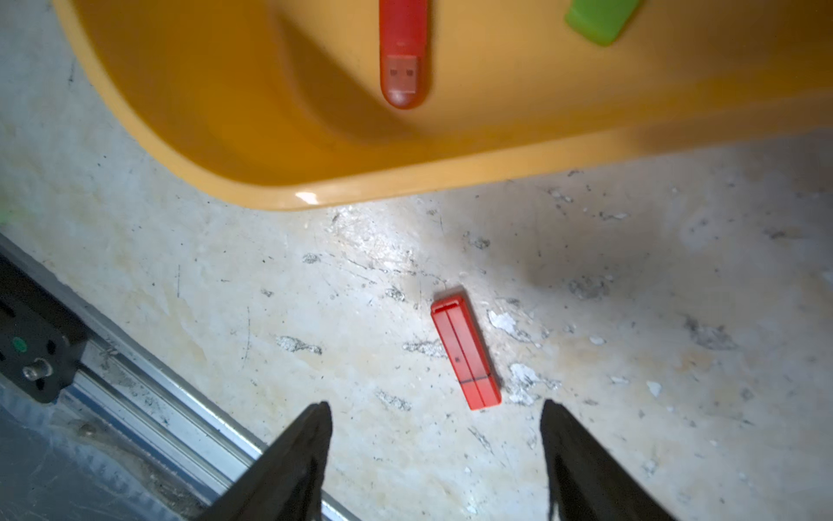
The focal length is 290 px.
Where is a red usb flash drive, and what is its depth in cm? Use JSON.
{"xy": [449, 310], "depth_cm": 13.4}
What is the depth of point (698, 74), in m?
0.098
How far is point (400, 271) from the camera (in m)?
0.141
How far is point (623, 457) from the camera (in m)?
0.147
